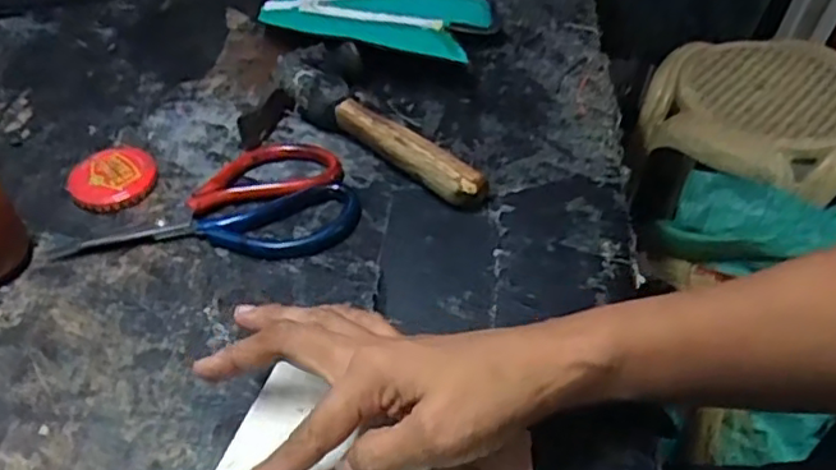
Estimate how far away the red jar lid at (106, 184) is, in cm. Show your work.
Endpoints: (66, 180), (157, 179)
Physical span: about 6.2 cm
Apparent span = sqrt((157 - 66)^2 + (180 - 179)^2) = 91 px
Focal length: about 730 px
Distance = focal length * physical span / apparent span = 730 * 6.2 / 91 = 49.7 cm
